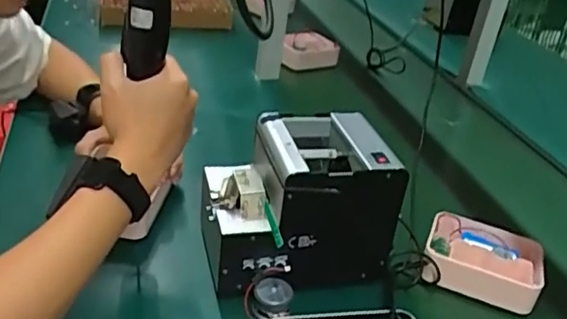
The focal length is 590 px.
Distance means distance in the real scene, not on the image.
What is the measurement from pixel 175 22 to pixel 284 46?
30.3cm

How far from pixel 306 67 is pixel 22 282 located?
85.0cm

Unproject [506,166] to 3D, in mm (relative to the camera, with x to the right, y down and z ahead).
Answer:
(485, 15, 1282)

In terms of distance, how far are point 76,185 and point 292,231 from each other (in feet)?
0.658

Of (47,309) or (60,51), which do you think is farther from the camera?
(60,51)

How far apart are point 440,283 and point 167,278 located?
300 millimetres

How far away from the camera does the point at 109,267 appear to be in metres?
0.607

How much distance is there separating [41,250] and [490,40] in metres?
0.998

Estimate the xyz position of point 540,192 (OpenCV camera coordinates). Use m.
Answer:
(0.553, 0.070, 1.270)

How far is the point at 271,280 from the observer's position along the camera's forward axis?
0.582 meters

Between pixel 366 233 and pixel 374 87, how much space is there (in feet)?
2.471

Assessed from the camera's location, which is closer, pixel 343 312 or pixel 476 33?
pixel 343 312

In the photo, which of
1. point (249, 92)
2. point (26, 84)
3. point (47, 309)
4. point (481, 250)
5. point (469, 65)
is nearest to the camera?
point (47, 309)

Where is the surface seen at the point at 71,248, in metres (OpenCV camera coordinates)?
(-0.165, 0.069, 0.458)

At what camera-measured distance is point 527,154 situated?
1265 mm

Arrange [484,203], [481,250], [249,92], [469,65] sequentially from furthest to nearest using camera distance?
[484,203] > [469,65] > [249,92] > [481,250]

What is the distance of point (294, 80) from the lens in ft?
3.859

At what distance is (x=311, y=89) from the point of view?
3.975ft

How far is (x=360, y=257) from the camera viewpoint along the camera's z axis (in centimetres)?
60.8

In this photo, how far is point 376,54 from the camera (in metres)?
1.280

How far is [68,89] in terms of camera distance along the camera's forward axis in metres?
0.926

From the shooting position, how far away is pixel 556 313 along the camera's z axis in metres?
0.668

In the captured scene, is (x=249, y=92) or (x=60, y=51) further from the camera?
(x=249, y=92)
